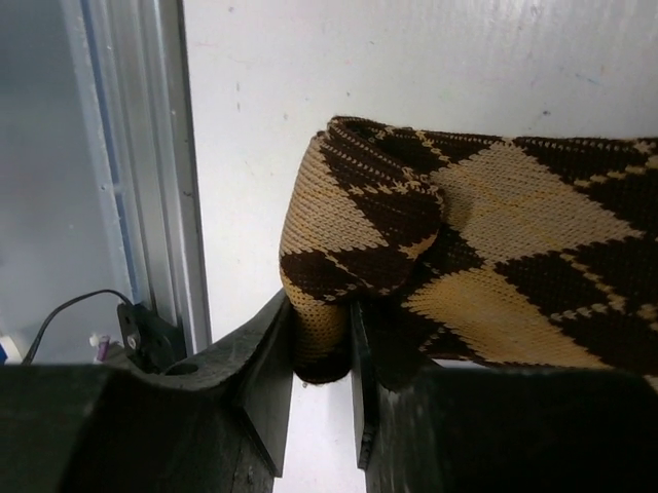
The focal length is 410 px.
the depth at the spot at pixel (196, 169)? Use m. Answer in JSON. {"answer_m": 0.205}
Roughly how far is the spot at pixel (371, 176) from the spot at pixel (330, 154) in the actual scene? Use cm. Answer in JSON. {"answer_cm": 1.3}
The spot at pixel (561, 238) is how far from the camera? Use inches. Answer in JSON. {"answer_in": 4.0}
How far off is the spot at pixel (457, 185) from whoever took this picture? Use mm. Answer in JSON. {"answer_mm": 110}
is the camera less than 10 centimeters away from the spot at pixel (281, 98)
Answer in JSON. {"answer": false}
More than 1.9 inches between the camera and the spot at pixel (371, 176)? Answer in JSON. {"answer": true}
